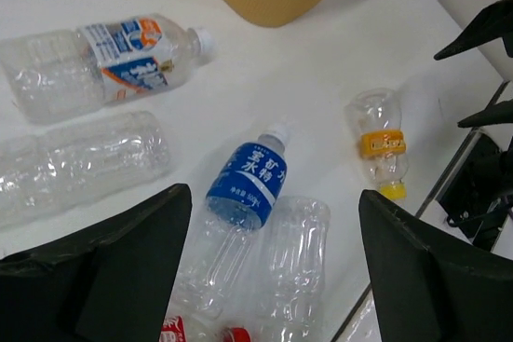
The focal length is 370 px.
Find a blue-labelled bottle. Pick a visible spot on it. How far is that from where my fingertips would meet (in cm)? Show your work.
Where the fingertips would meet: at (272, 194), depth ≈ 14.9 cm
Blue-labelled bottle: at (241, 198), depth ≈ 33.5 cm
Ahead = object depth - fingertip depth = 33.5 - 14.9 = 18.6 cm
Right of the fingertips ≈ -3.6 cm
Down from the fingertips ≈ 2.5 cm
Total distance = sqrt(ahead^2 + right^2 + down^2) = sqrt(18.6^2 + (-3.6)^2 + 2.5^2) = 19.1 cm
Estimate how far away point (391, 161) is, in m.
0.484
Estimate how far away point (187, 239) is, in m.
0.360
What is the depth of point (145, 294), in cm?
10.5
